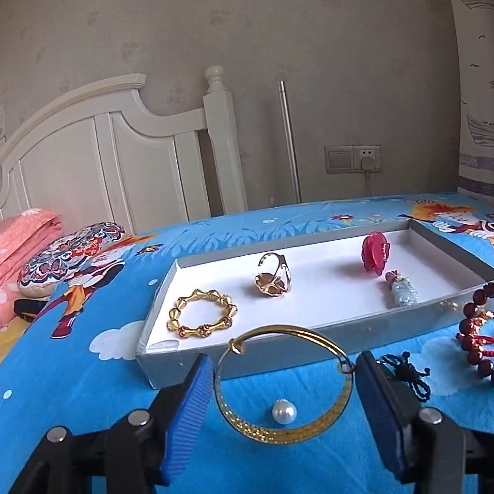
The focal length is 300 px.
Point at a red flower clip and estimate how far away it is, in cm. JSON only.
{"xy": [374, 253], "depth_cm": 27.6}
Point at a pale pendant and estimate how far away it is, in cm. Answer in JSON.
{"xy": [402, 291], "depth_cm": 24.2}
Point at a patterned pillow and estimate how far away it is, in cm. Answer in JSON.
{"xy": [68, 256], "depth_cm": 61.0}
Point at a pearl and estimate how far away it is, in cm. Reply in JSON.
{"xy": [283, 410], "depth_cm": 15.8}
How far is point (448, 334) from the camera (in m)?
0.205
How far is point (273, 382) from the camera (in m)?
0.191
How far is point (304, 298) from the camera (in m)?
0.276
